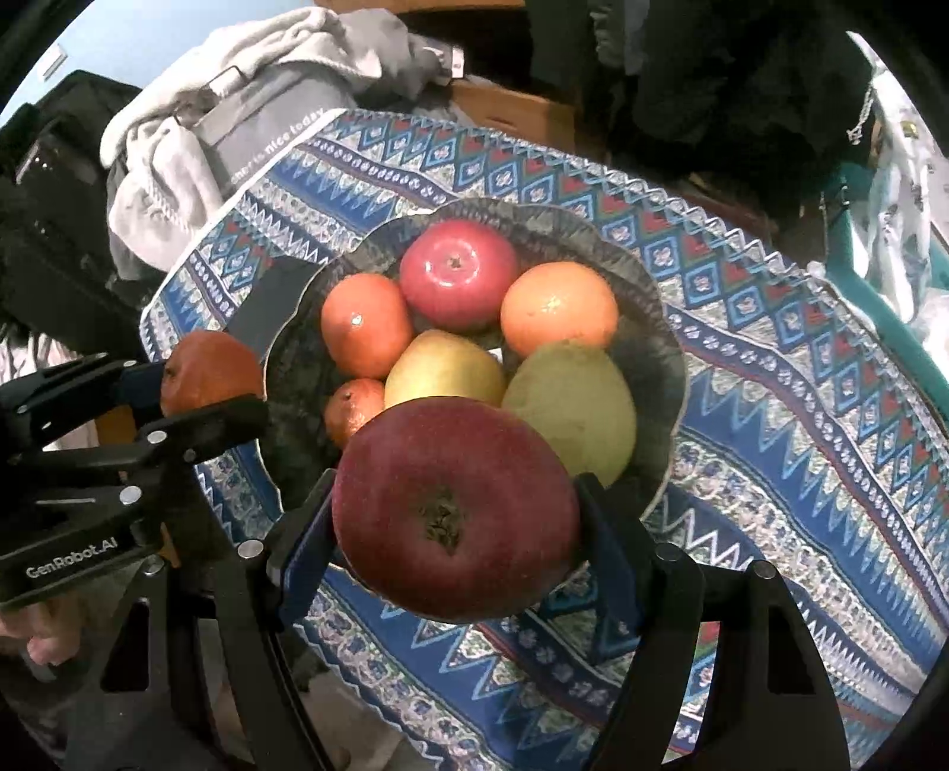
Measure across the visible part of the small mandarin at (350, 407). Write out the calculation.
Real size ≈ 4.2 cm
Opposite edges: (326, 432), (378, 381)
Size in pixels = √((378 - 326)² + (432 - 381)²) = 73 px
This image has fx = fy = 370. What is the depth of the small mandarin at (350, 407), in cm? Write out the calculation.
Distance = focal length × real size / size in pixels = 370 × 4.2 / 73 = 21.3 cm
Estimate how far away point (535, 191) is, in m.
0.26
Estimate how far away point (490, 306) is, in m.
0.20
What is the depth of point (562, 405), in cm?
14.3
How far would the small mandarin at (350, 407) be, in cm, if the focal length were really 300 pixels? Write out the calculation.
Distance = focal length × real size / size in pixels = 300 × 4.2 / 73 = 17.3 cm
